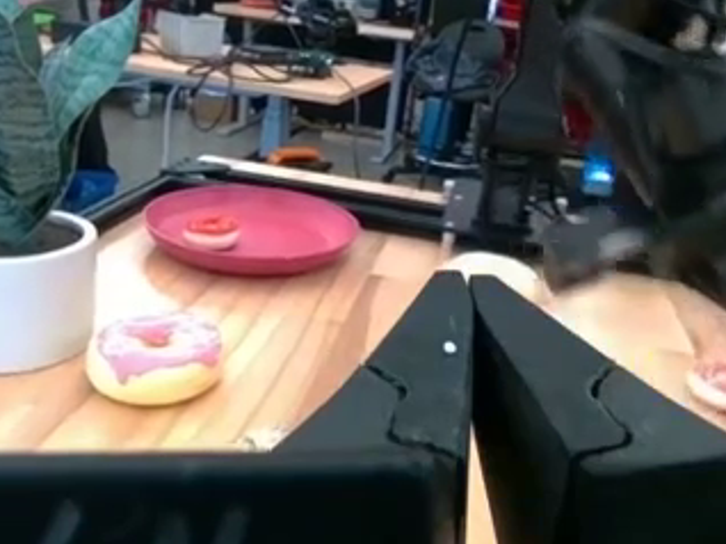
The dark red plate at (297, 232) and the pink donut at (156, 353): which is further from the camera? Tell me briefly. The dark red plate, by depth.
Would a ruler show the pink donut at (156, 353) as wider than 10 cm? (yes/no) No
